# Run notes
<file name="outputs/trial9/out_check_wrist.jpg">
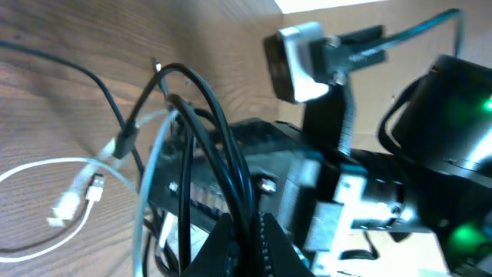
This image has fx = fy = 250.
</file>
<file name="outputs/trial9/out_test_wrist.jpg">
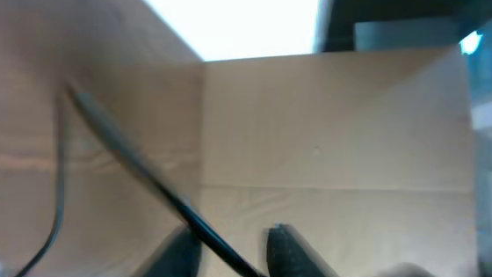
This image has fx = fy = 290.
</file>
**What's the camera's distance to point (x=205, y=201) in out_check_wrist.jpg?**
124 mm

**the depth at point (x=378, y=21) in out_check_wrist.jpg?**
775 mm

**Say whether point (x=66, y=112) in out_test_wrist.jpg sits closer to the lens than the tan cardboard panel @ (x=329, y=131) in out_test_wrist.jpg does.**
Yes

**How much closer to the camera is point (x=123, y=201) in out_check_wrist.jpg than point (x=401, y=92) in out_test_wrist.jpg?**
535 mm

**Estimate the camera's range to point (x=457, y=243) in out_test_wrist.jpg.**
798 mm

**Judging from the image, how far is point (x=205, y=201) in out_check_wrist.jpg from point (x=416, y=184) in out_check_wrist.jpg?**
134 mm

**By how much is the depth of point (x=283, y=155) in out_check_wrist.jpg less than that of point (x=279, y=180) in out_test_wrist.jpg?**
785 mm

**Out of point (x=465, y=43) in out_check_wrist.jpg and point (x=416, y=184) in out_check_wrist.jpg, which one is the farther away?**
Point (x=465, y=43) in out_check_wrist.jpg

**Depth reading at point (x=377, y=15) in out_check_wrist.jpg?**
776 mm

